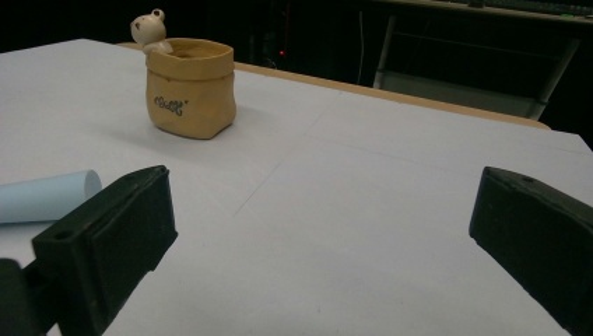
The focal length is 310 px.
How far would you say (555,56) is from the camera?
127.3cm

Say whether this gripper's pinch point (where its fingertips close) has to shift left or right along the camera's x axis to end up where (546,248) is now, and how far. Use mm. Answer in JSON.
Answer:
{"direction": "right", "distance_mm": 47}

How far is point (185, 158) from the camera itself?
0.261 metres

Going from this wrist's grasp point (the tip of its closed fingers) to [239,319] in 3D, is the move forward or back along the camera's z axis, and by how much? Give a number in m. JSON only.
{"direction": "forward", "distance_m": 0.035}

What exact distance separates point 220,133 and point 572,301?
0.279 metres

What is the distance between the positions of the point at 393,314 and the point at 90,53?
0.581 m

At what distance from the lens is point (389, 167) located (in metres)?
0.269

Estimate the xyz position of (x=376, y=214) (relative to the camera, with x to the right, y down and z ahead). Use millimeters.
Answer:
(57, 34, 216)

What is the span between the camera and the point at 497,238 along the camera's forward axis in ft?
0.264

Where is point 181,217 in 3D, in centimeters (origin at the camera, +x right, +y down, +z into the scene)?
(-7.6, 3.3, 20.2)

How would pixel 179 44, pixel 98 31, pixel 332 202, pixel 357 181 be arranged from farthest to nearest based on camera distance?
pixel 98 31
pixel 179 44
pixel 357 181
pixel 332 202

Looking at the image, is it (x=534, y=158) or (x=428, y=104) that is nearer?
(x=534, y=158)

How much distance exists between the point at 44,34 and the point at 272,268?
1.367m

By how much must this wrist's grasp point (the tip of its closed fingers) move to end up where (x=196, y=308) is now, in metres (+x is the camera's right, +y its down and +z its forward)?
(-0.058, 0.064, 0.038)

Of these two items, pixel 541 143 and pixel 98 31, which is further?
pixel 98 31

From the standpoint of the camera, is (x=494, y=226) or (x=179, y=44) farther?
(x=179, y=44)

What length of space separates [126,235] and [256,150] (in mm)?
217

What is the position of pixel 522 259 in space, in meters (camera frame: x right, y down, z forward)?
(0.055, 0.023, 0.074)

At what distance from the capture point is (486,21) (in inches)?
39.71

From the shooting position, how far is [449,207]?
22.6cm

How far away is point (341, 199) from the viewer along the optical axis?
0.228m

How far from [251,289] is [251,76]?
14.24 inches

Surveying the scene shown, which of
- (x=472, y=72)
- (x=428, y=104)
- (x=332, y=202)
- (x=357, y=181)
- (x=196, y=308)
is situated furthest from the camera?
(x=472, y=72)

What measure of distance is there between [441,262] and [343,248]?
5.9cm

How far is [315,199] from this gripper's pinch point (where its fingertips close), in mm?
116

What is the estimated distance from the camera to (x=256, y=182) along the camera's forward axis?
239 mm

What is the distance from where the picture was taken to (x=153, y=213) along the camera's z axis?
0.076m
